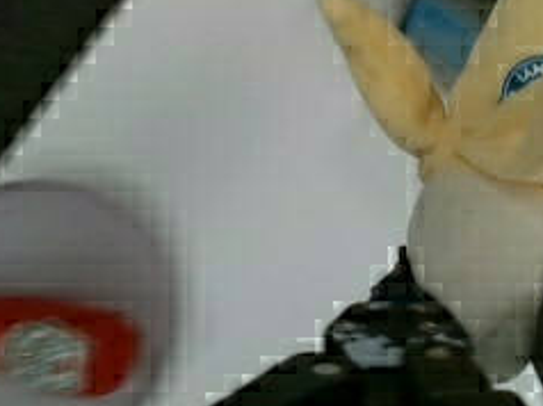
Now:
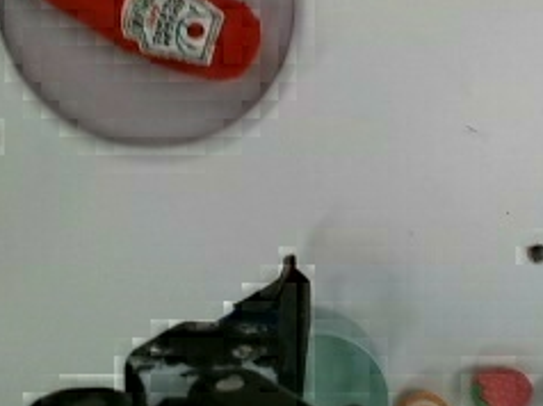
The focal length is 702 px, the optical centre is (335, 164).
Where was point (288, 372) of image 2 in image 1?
on the gripper
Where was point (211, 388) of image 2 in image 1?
on the gripper
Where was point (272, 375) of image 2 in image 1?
on the gripper
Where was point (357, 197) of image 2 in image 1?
out of view
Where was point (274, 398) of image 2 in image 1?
on the gripper
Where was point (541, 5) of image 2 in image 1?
out of view
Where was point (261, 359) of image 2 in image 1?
on the gripper
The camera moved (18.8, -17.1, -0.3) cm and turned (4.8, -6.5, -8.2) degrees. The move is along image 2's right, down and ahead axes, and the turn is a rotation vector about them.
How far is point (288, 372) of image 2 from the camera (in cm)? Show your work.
Same point in image 1: it moves with the camera, so can't triangulate
Depth ≈ 11.4 cm
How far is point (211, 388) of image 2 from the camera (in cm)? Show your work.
Same point in image 1: it moves with the camera, so can't triangulate
Depth ≈ 10.2 cm
